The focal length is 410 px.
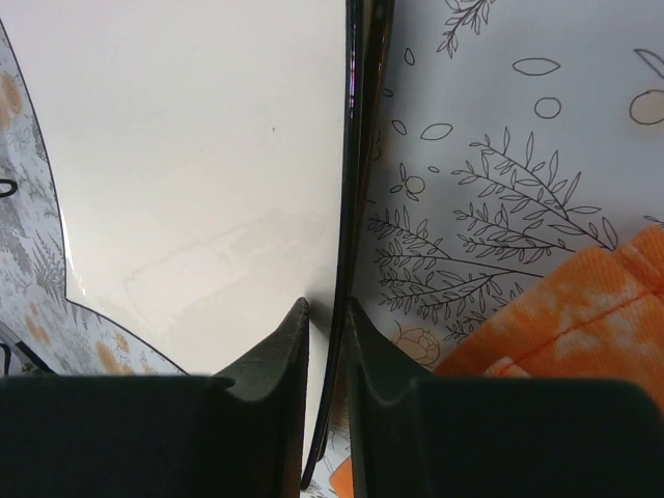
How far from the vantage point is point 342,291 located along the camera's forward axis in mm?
157

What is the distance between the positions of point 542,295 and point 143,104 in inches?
7.26

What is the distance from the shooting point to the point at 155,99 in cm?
18.4

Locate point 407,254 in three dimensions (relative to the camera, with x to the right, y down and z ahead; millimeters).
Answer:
(27, 0, 149)

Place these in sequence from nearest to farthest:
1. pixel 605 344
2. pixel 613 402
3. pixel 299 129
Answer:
pixel 613 402, pixel 605 344, pixel 299 129

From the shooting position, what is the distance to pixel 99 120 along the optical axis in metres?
0.214

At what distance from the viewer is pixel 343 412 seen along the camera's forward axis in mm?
195

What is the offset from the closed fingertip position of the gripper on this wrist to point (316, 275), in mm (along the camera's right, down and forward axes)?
(-5, -10, 16)

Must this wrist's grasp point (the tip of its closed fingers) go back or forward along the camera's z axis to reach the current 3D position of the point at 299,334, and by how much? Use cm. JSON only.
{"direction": "back", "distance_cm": 4.3}

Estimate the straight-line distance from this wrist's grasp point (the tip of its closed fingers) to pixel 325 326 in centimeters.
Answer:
2.2

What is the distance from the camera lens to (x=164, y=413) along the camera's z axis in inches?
1.27

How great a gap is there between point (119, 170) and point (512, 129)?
0.195 metres

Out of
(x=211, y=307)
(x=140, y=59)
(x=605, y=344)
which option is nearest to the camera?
(x=605, y=344)

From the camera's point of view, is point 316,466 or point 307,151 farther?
point 316,466

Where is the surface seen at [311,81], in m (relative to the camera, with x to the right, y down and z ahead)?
(-0.007, -0.058, 0.137)

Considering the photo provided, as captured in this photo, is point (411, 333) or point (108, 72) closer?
point (411, 333)

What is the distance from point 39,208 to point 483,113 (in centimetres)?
38.3

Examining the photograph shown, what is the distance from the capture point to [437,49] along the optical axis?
119 millimetres

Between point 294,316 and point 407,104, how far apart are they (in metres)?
0.076

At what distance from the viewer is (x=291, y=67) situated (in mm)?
140

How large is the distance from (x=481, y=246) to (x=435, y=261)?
0.018m

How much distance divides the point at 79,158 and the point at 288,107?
6.35 inches

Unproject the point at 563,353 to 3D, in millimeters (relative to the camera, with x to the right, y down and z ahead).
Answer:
(59, 25, 102)

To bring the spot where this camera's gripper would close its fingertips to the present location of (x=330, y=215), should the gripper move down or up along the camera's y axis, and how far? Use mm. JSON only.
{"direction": "up", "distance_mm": 33}

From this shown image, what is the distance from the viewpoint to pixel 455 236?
0.135 m

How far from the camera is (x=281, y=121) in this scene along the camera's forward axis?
15.0 cm

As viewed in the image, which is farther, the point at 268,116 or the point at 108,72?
the point at 108,72
